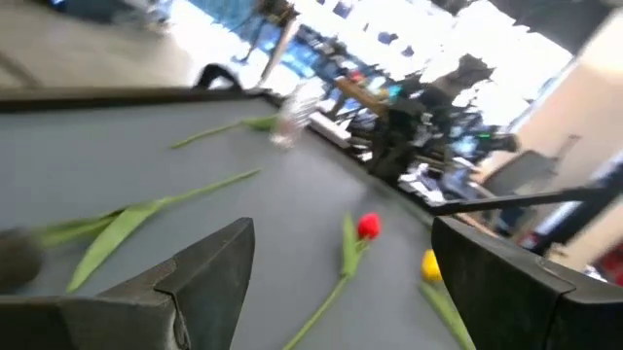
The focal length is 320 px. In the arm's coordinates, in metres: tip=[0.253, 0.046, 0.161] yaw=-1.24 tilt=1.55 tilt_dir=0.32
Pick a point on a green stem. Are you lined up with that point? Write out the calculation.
Green stem: at (341, 285)
Going straight down, the gripper lands: below the image
Error right in the image ≈ 0.105 m
Error up in the image ≈ 0.185 m
Image right, in the arm's axes = (cos(yaw), sin(yaw)) = (cos(-1.24), sin(-1.24)) = (0.325, -0.946)
Image up, in the arm's axes = (-sin(yaw), cos(yaw)) = (0.946, 0.325)
Move = error right · image right + error up · image up = 0.105 · (0.325, -0.946) + 0.185 · (0.946, 0.325) = (0.209, -0.039) m
New position = tip + move = (0.253, 0.046) + (0.209, -0.039) = (0.462, 0.007) m
Distance to move = √(0.209² + (-0.039)²) = 0.213 m
Lined up (within 0.02 m)? 0.213 ≥ 0.02, so no
